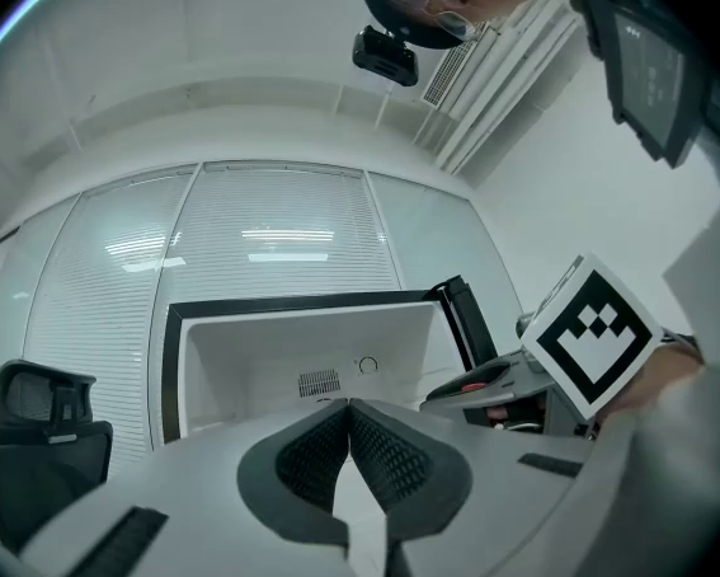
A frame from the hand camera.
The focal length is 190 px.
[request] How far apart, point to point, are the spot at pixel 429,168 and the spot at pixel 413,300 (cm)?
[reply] 192.4cm
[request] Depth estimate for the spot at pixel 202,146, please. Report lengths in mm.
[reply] 967mm
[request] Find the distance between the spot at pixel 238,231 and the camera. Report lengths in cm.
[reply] 80.4cm
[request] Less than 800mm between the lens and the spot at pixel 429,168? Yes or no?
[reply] no
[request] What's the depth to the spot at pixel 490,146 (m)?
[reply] 1.620m
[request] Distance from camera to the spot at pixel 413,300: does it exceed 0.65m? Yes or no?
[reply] no
